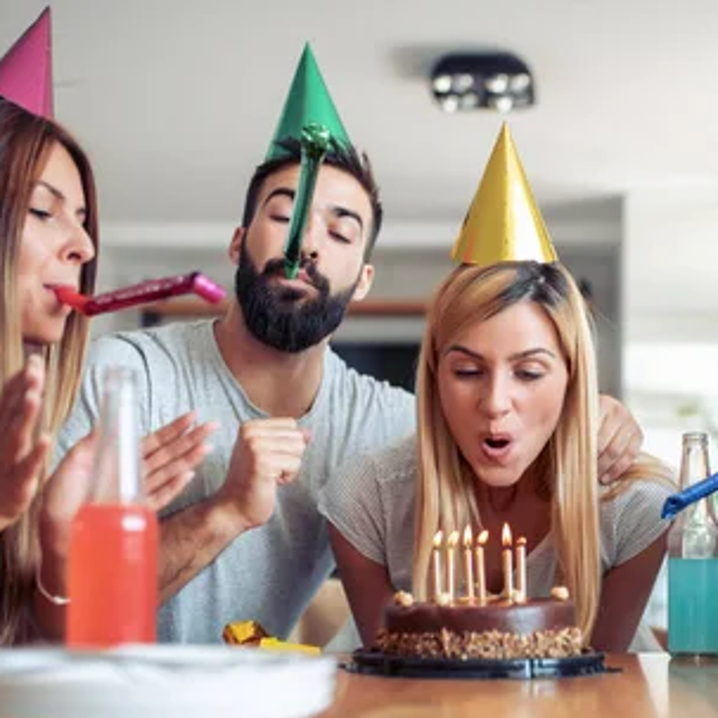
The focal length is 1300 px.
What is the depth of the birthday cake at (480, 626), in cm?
135.4
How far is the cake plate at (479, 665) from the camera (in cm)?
131.2
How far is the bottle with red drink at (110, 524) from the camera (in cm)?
100.8
